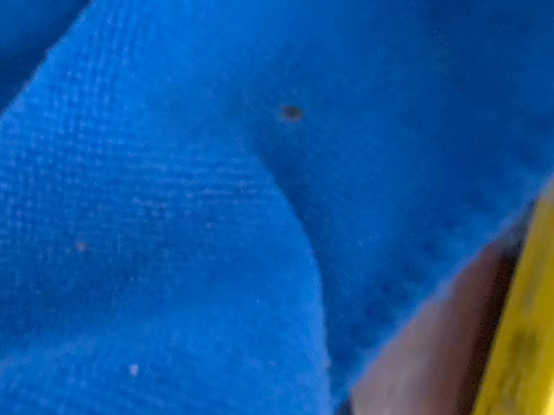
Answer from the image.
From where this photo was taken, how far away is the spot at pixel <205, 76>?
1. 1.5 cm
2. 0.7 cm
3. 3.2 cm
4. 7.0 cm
4
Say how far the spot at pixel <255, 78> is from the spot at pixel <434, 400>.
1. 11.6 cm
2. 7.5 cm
2
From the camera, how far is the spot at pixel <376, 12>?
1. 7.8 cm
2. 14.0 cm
1
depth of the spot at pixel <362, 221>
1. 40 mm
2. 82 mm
2
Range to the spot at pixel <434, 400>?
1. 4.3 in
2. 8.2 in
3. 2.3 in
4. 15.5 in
1
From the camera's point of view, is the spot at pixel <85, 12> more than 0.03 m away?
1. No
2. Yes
2
